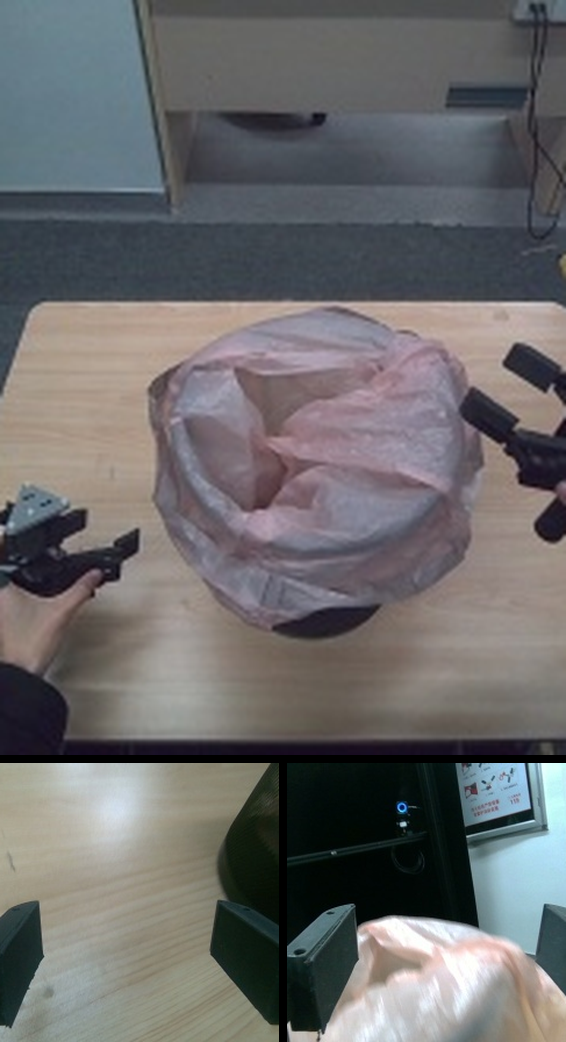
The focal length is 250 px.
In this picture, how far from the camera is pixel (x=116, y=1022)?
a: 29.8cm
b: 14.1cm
b
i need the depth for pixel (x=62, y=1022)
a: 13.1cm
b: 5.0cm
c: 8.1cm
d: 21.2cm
a
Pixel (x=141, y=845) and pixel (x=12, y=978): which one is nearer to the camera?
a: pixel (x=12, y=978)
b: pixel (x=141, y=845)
a
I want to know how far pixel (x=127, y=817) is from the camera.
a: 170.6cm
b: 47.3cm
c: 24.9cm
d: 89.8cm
c
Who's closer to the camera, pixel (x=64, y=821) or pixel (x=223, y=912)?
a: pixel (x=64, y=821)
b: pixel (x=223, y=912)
b
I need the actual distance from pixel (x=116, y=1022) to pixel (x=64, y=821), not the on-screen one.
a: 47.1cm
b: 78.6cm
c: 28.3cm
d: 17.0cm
d
